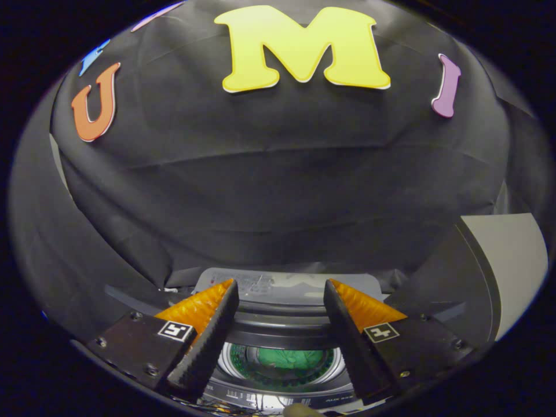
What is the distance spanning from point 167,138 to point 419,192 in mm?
768

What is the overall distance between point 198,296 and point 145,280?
995 millimetres

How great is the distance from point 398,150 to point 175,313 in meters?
0.552

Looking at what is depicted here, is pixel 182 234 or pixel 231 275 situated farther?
pixel 182 234

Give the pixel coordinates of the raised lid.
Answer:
[506, 260]

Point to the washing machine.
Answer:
[281,325]

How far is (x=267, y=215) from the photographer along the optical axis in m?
0.570

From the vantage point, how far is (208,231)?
0.632 m

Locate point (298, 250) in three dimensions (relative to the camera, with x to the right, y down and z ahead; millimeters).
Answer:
(79, 188, 710)

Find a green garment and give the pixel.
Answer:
(284,358)

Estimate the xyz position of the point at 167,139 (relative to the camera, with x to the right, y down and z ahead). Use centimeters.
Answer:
(-28.6, -20.2, 38.3)

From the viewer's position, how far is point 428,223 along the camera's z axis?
586mm

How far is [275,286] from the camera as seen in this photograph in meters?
0.289

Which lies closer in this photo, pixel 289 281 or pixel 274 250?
pixel 289 281

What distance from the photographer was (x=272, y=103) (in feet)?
1.100

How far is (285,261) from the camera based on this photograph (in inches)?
30.41

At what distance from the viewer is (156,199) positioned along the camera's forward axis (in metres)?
0.520

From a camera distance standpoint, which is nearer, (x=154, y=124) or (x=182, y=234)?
(x=154, y=124)

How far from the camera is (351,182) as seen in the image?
474 mm

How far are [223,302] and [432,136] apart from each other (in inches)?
24.10
